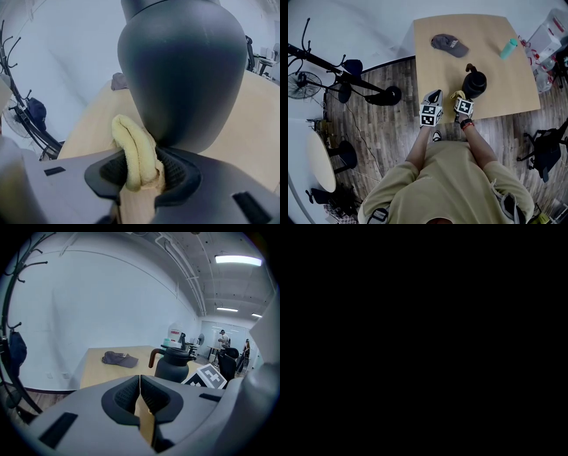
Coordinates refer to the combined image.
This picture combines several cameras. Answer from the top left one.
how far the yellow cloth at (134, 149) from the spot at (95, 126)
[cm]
24.1 centimetres or so.
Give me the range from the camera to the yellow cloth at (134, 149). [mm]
Estimated at 94 millimetres.
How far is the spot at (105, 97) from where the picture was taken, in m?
It's about 0.468 metres away.
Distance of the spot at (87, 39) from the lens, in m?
0.568 metres, roughly.
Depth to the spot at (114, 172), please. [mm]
About 76 millimetres.
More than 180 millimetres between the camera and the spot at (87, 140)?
yes
